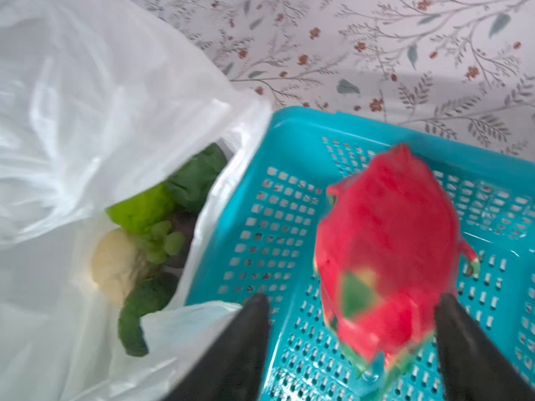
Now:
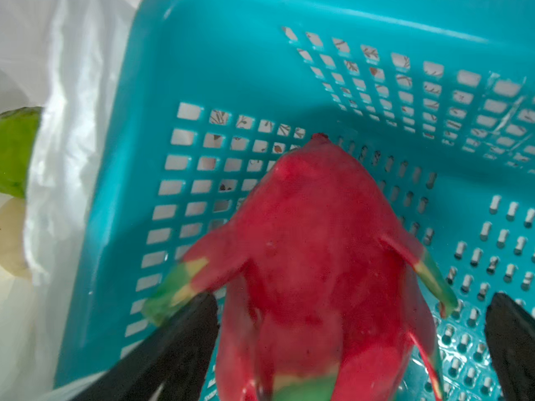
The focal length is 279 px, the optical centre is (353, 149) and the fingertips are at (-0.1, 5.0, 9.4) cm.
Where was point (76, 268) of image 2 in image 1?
[207, 243]
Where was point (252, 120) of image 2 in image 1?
[296, 179]
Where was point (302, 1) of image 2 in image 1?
[332, 128]
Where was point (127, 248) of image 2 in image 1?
[231, 238]
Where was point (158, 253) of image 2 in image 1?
[242, 245]
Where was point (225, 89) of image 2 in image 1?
[288, 162]
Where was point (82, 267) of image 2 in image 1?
[211, 243]
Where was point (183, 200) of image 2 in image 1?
[259, 217]
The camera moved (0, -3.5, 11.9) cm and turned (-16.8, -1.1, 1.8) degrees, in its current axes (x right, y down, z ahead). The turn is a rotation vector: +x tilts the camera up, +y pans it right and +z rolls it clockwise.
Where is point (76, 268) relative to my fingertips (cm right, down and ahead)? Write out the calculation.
In image 1: (207, 243)
Lens distortion: small
With the camera's turn undone = (207, 243) rotated by (16.8, 1.1, -1.8) degrees = (223, 162)
Disparity in x = 223 - 76 = 147 px
Pixels from centre = 223 - 353 = -130 px
Depth = (focal length * move right - pixels from centre * move ahead) / disparity = (279 * 0 - (-130) * 11.9) / 147 = (0 - (-1547)) / 147 = 1547 / 147 = 10.5 cm
Right of the camera: about -10.5 cm
Down from the camera: about 4.2 cm
From the fingertips = (right, down, depth) - fingertips = (-10.5, 4.2, 10.5) - (-0.1, 5.0, 9.4) = (-10.4, -0.8, 1.1) cm
Between the fingers? no
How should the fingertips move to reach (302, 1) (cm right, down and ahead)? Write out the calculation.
In image 1: (332, 128)
Lens distortion: small, but non-square pixels can throw off triangulation
Depth: about 8.0 cm
Right of the camera: about -1.4 cm
Down from the camera: about -4.0 cm
From the fingertips = (right, down, depth) - fingertips = (-1.4, -4.0, 8.0) - (-0.1, 5.0, 9.4) = (-1.3, -9.0, -1.4) cm
Between the fingers? no
